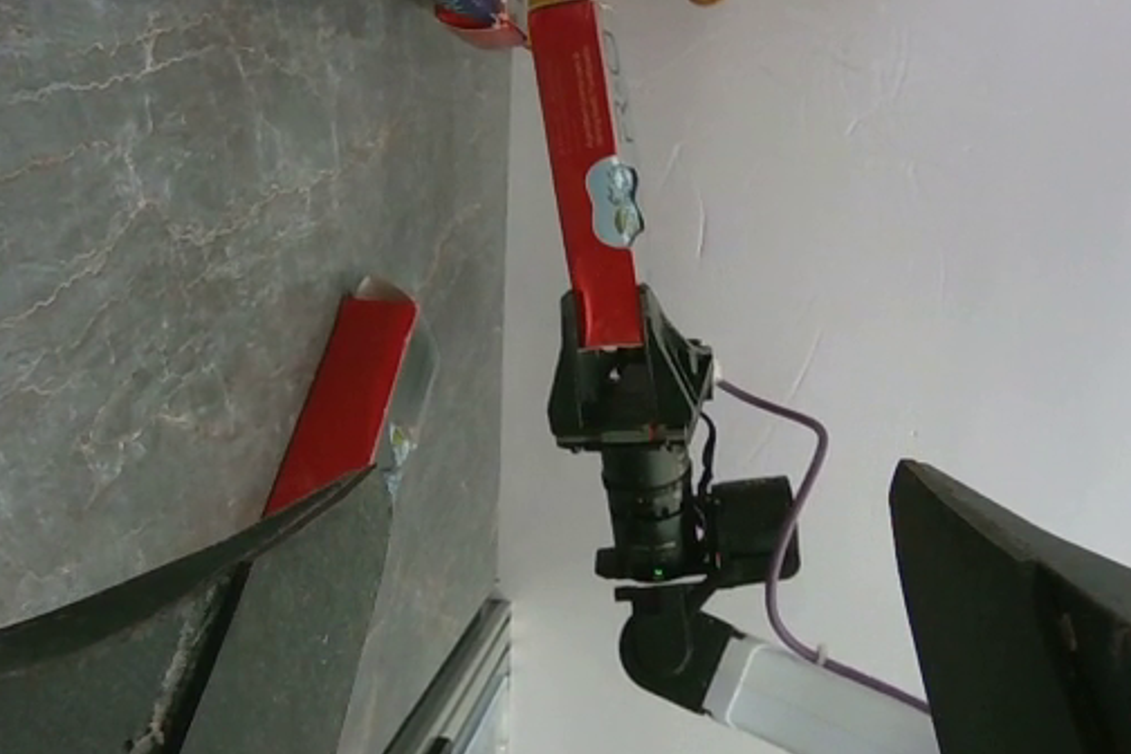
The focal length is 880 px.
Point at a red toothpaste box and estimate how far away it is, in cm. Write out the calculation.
Pixel: (573, 41)
Opposite edges: (566, 0), (625, 347)
Apparent size = √((625 - 566)² + (347 - 0)²) = 352 px
Physical size ≈ 18.7 cm
Distance = focal length × physical size / apparent size = 880 × 18.7 / 352 = 46.8 cm
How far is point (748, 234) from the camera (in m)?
0.765
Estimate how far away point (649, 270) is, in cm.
77.2
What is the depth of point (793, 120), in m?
0.747
